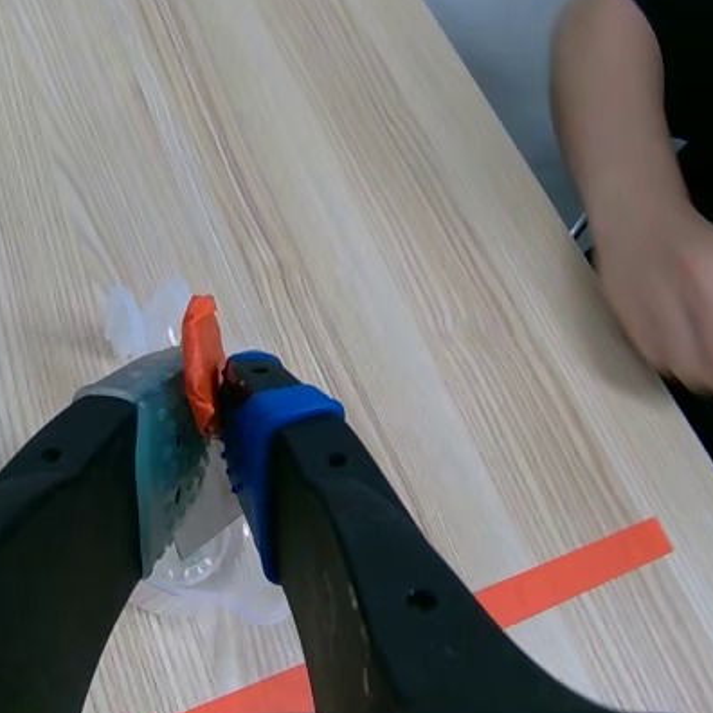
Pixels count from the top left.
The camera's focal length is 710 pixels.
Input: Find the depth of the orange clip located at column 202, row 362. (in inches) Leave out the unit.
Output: 4.7
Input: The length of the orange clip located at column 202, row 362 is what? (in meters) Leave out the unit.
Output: 0.024
